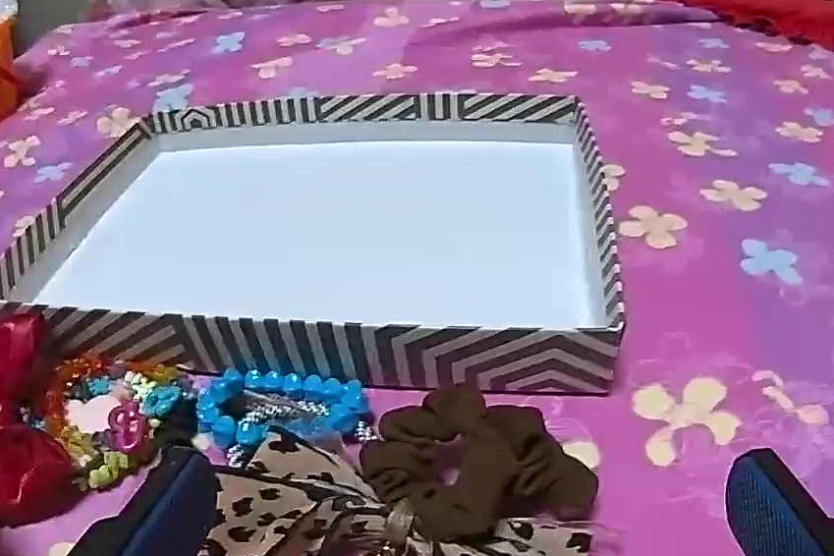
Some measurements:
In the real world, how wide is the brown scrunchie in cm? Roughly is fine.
~6 centimeters
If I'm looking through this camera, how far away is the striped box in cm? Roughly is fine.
~23 centimeters
